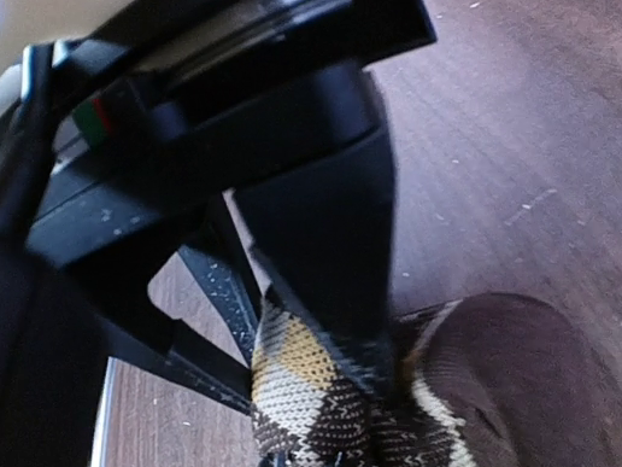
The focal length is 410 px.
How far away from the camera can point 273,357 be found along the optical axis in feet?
0.298

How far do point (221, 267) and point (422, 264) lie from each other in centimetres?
5.9

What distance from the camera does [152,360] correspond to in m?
0.079

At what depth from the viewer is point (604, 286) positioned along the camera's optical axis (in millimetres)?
80

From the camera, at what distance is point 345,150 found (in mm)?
45

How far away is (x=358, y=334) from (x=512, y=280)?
0.053 metres

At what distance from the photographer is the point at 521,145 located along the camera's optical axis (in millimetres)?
116

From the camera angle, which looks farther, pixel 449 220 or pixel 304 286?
pixel 449 220

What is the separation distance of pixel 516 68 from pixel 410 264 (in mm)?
86

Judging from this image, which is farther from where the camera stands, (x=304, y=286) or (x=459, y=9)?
(x=459, y=9)

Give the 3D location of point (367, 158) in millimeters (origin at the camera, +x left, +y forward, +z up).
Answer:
(-7, 47, 9)

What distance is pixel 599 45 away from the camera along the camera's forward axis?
0.360ft

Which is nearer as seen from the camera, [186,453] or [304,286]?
[304,286]

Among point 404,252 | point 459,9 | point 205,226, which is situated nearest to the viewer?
point 205,226

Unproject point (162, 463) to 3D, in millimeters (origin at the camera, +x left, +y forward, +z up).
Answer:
(65, 151, -101)

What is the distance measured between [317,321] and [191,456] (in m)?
0.118

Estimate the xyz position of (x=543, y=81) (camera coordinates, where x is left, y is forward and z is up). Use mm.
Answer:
(-81, 121, 54)

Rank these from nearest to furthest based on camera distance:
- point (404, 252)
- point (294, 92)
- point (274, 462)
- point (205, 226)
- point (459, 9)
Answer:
point (294, 92) < point (274, 462) < point (205, 226) < point (404, 252) < point (459, 9)

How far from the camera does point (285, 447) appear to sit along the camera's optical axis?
77mm

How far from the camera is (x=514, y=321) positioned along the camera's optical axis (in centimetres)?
9.1

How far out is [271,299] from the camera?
0.104m

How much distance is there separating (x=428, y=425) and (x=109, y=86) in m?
0.088
